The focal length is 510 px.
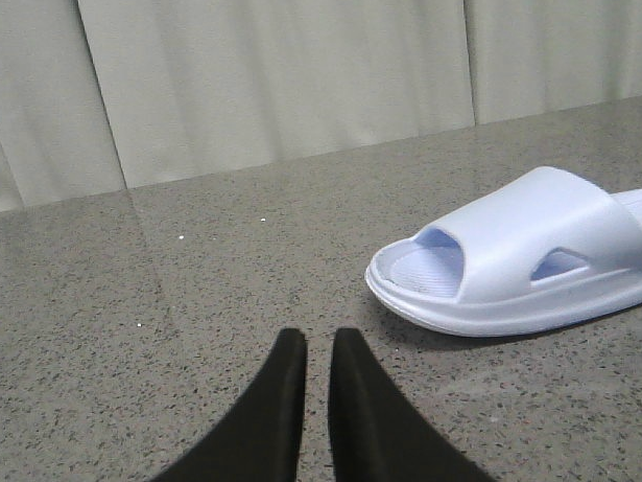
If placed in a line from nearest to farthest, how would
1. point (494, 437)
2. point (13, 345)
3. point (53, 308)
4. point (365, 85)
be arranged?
point (494, 437) < point (13, 345) < point (53, 308) < point (365, 85)

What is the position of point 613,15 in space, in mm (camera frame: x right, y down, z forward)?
(353, -273, 616)

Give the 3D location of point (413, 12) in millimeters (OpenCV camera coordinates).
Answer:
(107, -264, 587)

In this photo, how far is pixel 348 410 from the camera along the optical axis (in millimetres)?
87

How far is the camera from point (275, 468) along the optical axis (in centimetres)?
6.5

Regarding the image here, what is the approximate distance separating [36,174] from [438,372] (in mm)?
536

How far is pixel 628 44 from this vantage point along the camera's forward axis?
625mm

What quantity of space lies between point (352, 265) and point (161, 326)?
0.417 feet

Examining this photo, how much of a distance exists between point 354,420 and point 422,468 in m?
0.016

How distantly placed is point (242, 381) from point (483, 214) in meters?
0.152

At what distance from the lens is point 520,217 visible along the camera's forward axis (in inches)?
10.25

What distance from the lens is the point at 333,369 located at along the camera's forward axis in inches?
4.09

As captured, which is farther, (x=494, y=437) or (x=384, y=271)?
(x=384, y=271)

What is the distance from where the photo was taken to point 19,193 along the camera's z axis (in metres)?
0.600

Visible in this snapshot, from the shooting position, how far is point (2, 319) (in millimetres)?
359

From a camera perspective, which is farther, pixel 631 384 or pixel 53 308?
pixel 53 308

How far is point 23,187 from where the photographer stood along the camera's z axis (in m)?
0.596

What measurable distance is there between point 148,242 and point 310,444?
289 millimetres

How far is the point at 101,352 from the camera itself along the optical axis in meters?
0.300

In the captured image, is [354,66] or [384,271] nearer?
[384,271]

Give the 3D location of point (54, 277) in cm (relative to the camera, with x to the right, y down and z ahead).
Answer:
(-21.0, 2.9, 41.1)

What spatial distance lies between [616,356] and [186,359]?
0.208 m

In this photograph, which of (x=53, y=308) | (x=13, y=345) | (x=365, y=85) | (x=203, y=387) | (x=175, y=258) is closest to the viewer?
(x=203, y=387)
